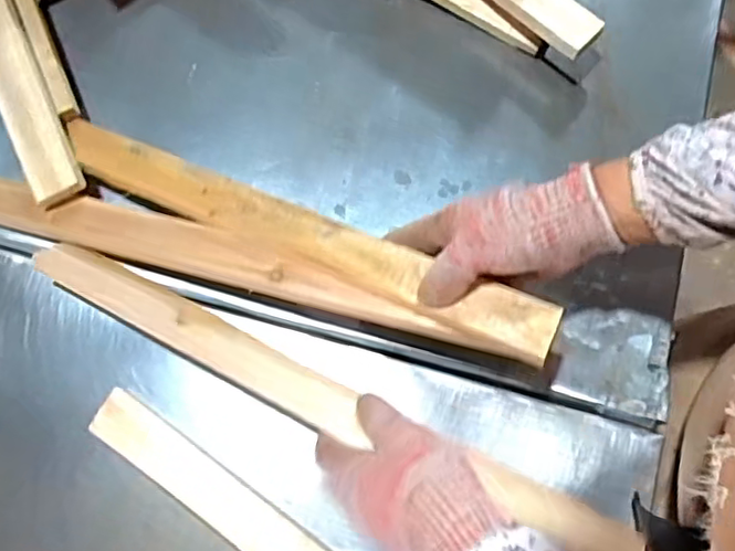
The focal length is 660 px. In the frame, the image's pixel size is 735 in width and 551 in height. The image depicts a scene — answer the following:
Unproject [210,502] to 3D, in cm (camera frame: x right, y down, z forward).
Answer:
(-11.9, 17.3, 50.5)

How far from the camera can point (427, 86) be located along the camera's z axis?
61.6 centimetres

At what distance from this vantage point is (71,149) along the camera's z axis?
552 millimetres

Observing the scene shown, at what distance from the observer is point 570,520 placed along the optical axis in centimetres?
43.1

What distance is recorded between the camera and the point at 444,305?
1.505ft

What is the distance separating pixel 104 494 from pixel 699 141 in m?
0.497

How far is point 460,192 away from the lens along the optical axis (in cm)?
58.1

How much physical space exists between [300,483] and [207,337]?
0.139 m

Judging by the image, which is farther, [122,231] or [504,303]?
[122,231]

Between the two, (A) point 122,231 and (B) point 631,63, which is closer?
(A) point 122,231

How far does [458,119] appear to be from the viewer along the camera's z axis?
0.603m

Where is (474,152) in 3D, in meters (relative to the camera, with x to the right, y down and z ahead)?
(0.095, -0.109, 0.590)

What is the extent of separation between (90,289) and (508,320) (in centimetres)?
32.4

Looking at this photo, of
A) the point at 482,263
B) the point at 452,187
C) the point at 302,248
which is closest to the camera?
the point at 482,263

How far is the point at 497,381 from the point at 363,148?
23.7cm

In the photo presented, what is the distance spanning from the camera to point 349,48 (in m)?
0.631

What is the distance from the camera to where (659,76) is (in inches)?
24.05

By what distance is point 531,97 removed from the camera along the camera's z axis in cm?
60.9

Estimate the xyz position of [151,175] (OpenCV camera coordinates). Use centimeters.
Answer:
(-17.8, -8.3, 54.6)

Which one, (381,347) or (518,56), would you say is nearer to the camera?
(381,347)

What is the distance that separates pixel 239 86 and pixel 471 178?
0.763 ft

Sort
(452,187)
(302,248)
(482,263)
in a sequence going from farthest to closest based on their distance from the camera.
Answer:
(452,187) > (302,248) > (482,263)

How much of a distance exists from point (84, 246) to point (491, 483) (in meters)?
0.374
